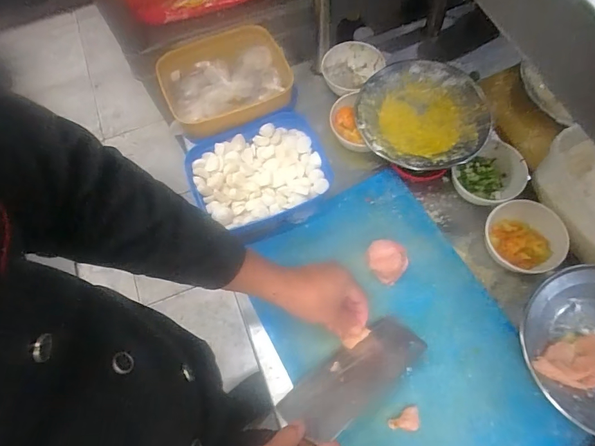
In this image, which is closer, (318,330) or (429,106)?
(318,330)

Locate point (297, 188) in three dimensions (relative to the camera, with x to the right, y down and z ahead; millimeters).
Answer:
(0, -54, 632)

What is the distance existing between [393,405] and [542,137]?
47.5 centimetres

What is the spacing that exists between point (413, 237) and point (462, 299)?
11.1cm

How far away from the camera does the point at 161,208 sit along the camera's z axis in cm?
42.0

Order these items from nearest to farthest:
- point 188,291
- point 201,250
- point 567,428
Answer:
point 201,250
point 567,428
point 188,291

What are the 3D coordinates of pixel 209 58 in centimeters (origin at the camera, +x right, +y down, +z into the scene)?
(-15.5, -29.0, 71.1)

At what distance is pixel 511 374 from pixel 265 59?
2.017 feet

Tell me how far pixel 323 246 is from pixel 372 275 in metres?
0.08

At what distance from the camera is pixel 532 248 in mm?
582

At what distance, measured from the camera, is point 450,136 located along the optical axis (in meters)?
0.63

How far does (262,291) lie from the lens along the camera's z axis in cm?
46.6

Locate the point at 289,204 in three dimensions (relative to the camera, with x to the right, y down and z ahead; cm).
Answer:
(-1.3, -2.8, 62.1)

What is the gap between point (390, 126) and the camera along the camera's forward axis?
65.2cm

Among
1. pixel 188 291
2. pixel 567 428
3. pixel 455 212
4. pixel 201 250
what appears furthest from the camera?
pixel 188 291

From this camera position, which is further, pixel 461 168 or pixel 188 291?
pixel 188 291

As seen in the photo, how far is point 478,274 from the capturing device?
0.60 m

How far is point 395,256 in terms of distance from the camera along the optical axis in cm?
55.9

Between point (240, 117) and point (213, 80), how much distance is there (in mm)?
109

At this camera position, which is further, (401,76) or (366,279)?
(401,76)

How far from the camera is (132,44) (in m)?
0.70

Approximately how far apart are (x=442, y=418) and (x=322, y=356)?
0.17 metres

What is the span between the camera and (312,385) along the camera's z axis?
519 millimetres
